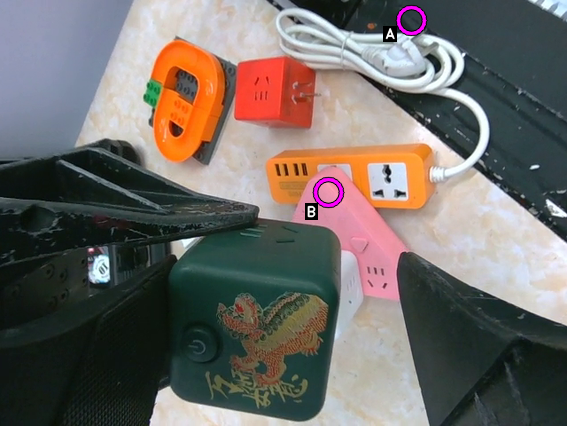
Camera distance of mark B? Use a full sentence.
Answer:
The picture puts mark B at a depth of 12.9 inches.
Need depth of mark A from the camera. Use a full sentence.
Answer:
The depth at mark A is 13.3 inches.
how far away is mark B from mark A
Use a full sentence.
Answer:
The straight-line distance between mark A and mark B is 6.8 inches.
